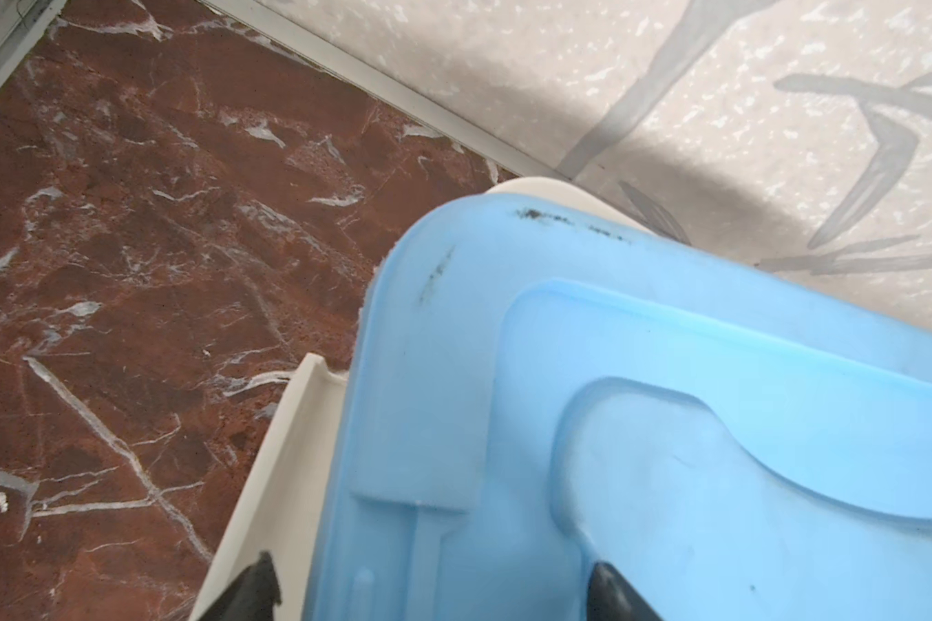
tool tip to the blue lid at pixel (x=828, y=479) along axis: 40 mm
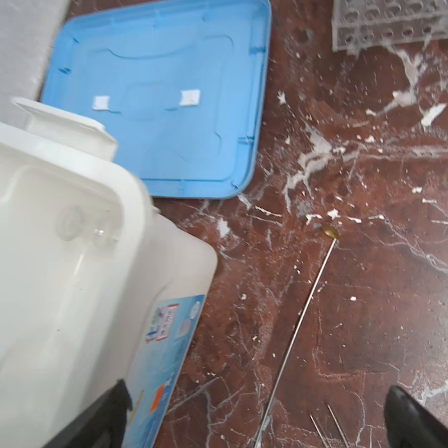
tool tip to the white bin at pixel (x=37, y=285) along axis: 217 mm
